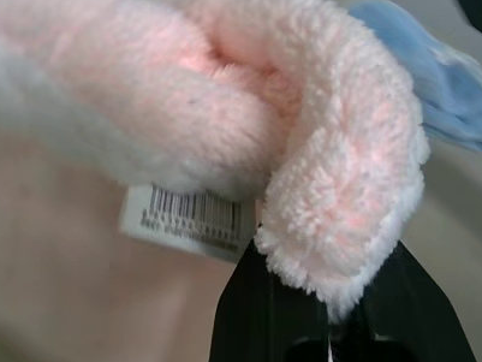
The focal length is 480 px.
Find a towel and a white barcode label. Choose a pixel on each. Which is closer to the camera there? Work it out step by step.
Towel: at (459, 98), depth: about 45.0 cm
White barcode label: at (206, 224), depth: about 8.4 cm
Comparison: 8.4 < 45.0
Closer to the camera: white barcode label
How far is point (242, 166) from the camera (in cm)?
7.8
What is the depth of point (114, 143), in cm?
7.8
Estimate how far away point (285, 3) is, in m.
0.081
